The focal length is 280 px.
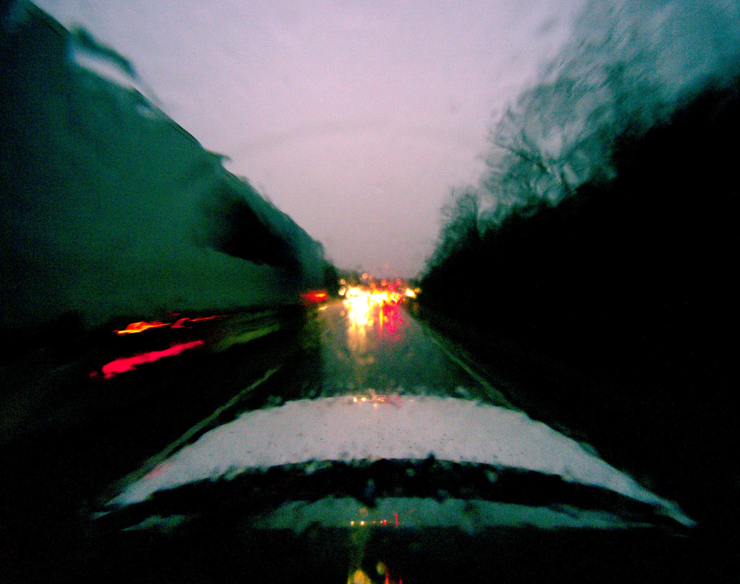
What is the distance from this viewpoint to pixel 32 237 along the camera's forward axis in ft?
7.88

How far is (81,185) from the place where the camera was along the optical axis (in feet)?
9.11

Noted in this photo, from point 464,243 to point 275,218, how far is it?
22.6 m

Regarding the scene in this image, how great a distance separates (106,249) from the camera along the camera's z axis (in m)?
3.05

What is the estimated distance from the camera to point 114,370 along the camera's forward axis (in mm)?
3152

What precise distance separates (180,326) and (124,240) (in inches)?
54.5

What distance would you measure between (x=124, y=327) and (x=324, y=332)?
7.33 meters

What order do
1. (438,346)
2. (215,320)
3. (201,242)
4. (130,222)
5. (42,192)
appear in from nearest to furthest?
(42,192)
(130,222)
(201,242)
(215,320)
(438,346)

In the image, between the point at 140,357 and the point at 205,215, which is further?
the point at 205,215

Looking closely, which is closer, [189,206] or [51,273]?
[51,273]

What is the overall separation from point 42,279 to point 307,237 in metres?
9.14

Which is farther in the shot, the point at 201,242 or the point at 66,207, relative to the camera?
the point at 201,242

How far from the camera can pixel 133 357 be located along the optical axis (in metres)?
3.40

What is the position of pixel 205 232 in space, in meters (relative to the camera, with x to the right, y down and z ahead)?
(-2.91, -0.98, 4.77)

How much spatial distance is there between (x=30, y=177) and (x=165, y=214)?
1486 mm

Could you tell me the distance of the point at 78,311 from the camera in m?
2.78

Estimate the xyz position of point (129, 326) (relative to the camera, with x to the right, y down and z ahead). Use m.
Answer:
(-2.92, 0.42, 3.30)

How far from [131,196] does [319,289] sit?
10433 millimetres

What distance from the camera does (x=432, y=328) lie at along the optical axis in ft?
38.6

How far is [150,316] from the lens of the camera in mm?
3635

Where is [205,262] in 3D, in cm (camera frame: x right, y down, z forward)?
(-292, -48, 478)

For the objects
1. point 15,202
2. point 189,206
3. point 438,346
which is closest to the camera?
point 15,202

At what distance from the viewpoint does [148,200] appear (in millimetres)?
3596
